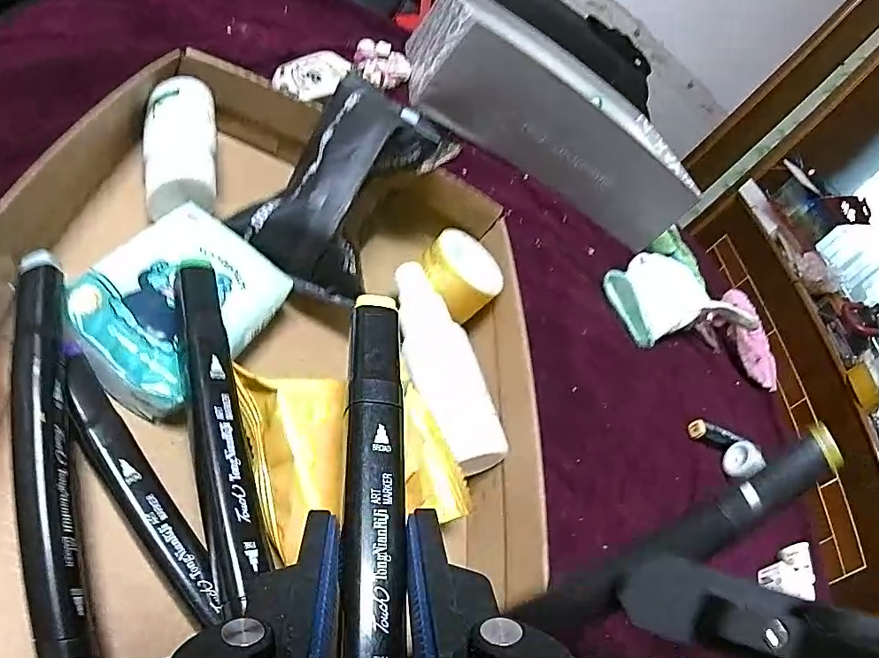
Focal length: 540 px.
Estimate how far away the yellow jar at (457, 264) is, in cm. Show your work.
Physical span ≈ 3.9 cm
Edges: (438, 235), (485, 305)
Apparent span = √((485 - 438)² + (305 - 235)²) = 84 px
Distance = focal length · physical span / apparent span = 540 · 3.9 / 84 = 25.1 cm
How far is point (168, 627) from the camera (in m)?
0.133
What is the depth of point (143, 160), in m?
0.196
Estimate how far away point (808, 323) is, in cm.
91.4
